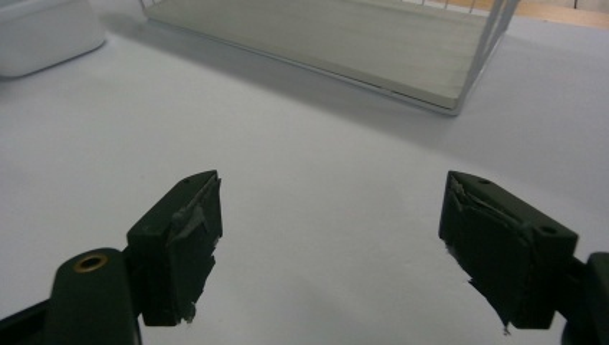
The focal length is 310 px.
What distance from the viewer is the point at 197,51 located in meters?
0.341

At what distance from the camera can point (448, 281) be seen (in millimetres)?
163

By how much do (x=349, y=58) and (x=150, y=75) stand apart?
199 millimetres

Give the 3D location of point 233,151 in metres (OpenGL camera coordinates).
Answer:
(-0.053, 0.015, -0.235)

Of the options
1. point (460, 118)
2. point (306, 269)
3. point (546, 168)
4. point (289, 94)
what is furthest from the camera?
point (289, 94)

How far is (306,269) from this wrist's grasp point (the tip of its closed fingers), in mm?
77

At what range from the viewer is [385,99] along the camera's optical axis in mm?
264

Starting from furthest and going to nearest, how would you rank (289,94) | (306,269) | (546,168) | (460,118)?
(289,94) > (460,118) > (546,168) > (306,269)

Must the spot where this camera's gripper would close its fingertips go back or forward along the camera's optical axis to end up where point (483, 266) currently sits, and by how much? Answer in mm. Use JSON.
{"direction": "back", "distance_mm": 34}

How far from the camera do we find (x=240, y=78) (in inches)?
11.80

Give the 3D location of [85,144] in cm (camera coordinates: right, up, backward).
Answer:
(-17.7, 2.2, -25.1)

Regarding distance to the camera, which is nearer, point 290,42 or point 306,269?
point 306,269

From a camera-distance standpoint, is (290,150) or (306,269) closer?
(306,269)

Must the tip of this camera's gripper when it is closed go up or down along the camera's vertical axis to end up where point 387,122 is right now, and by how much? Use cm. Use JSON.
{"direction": "up", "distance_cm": 4.5}

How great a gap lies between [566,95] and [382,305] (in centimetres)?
23.7

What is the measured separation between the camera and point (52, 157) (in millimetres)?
243

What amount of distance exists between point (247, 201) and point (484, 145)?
172 mm

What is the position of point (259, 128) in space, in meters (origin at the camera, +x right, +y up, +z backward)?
(-0.036, 0.035, -0.250)

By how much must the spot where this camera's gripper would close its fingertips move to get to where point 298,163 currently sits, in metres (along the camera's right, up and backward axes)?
(-0.013, 0.013, -0.112)

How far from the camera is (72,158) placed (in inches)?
9.49

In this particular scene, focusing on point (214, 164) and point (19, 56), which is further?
point (19, 56)

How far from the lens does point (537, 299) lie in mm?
67

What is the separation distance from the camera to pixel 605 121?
23.1 cm

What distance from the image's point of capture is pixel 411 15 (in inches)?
12.96

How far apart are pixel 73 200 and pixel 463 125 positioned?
28.6cm

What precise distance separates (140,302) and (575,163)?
0.261m

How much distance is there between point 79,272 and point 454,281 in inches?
6.46
